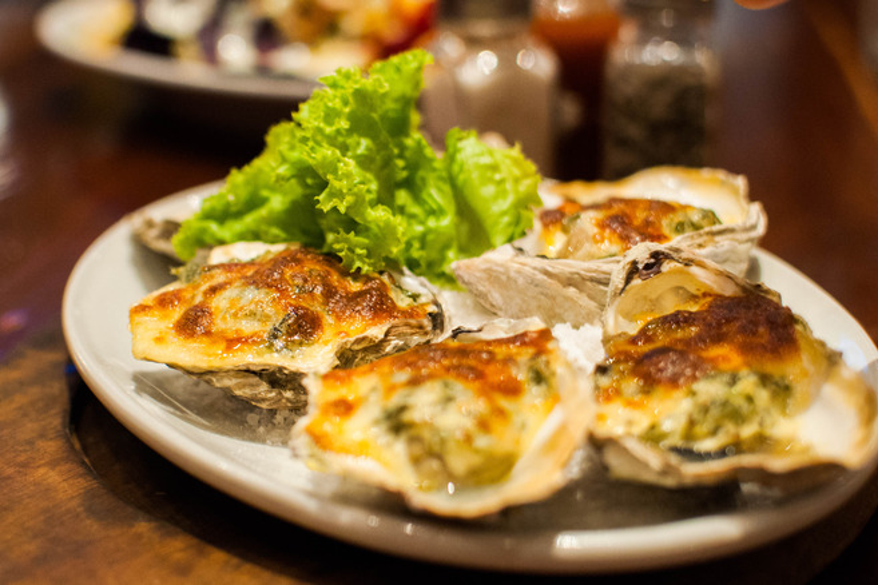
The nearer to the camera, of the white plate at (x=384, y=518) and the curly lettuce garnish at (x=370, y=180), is the white plate.
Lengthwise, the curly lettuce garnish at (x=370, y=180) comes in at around 13cm.
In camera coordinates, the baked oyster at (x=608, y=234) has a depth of 43cm.
